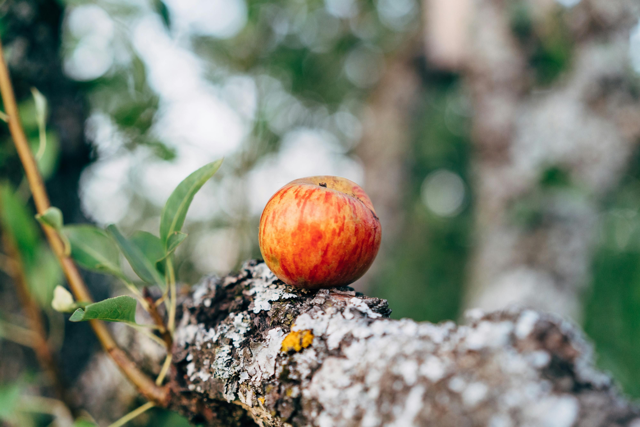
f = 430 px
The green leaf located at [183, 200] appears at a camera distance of twenty-two centimetres.
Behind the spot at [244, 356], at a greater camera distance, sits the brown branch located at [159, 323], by three centimetres.
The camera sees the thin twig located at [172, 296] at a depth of twenty-four centimetres.
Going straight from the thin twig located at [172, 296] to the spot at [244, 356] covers six centimetres.
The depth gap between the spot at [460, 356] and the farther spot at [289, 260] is six centimetres.
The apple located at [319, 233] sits twenty-two centimetres from the camera.
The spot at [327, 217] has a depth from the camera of twenty-one centimetres.
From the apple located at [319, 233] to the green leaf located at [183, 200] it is seven centimetres.
